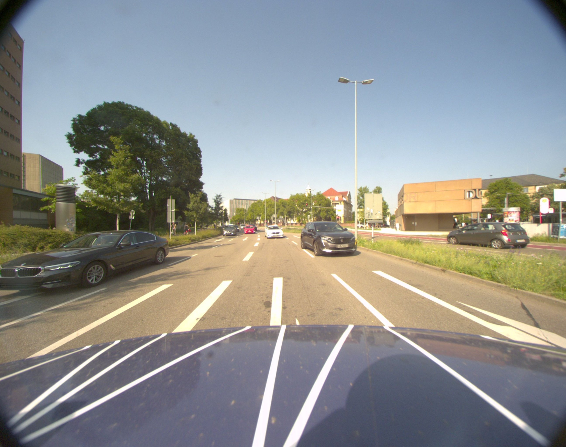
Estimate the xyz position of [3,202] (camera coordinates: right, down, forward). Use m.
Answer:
(-24.40, -2.04, 17.30)

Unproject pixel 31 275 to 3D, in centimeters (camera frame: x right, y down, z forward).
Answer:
(-568, 112, 448)

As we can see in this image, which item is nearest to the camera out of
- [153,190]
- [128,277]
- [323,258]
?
[128,277]

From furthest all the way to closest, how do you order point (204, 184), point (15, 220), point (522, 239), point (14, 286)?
point (204, 184), point (15, 220), point (522, 239), point (14, 286)

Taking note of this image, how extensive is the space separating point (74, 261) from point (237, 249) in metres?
8.65

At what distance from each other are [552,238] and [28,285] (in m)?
24.1

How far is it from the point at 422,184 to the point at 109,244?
119ft

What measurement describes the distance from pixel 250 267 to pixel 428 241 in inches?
657

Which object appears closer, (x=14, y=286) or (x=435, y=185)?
(x=14, y=286)

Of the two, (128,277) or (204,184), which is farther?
(204,184)

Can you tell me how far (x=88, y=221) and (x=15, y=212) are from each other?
33.6 feet

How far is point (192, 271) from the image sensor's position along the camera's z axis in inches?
291

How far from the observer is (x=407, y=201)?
31058 mm

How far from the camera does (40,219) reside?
873 inches

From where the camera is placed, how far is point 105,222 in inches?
1253

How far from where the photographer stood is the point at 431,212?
1173 inches

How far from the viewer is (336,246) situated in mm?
9229

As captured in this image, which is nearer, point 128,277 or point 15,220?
point 128,277

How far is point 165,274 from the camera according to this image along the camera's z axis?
697 centimetres

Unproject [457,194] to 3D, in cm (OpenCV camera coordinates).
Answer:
(2478, -441, 2838)

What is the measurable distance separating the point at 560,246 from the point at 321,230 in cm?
1408

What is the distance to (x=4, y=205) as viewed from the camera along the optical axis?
56.7ft

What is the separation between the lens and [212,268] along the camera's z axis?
25.5 ft
